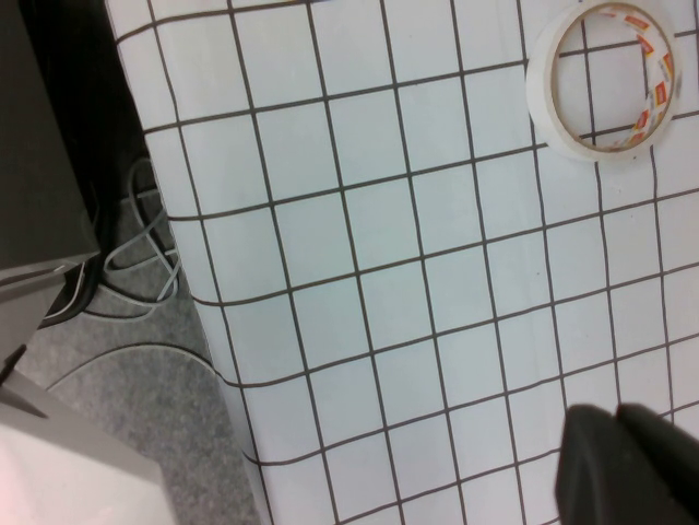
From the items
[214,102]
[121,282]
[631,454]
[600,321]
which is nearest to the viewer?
[631,454]

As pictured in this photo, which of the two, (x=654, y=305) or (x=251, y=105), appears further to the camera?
(x=654, y=305)

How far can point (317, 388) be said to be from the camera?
0.384 meters

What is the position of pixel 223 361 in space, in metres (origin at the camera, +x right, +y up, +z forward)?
(-0.067, -0.052, 0.376)

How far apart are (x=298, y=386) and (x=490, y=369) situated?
12.1cm

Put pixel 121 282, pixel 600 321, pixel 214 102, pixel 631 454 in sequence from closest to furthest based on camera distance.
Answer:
pixel 631 454
pixel 214 102
pixel 600 321
pixel 121 282

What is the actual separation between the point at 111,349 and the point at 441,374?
960mm

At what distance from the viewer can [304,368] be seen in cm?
37.9

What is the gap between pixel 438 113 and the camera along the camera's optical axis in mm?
374

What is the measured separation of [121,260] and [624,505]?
1213 mm

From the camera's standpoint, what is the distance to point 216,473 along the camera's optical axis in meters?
1.314

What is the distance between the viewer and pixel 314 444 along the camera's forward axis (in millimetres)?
389

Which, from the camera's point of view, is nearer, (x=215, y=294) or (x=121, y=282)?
(x=215, y=294)

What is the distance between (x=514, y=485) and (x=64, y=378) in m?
0.999

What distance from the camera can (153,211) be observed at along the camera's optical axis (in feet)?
3.970

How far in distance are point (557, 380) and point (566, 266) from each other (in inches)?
2.90

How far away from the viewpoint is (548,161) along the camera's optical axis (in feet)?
1.302

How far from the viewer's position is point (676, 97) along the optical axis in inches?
15.55

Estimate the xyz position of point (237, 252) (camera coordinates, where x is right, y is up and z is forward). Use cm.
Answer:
(-5.6, 1.0, 35.8)

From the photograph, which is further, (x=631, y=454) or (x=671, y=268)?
(x=671, y=268)

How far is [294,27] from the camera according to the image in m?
0.346

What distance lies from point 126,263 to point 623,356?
3.199 ft

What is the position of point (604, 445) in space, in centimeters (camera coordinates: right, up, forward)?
(3.8, -2.5, 9.6)
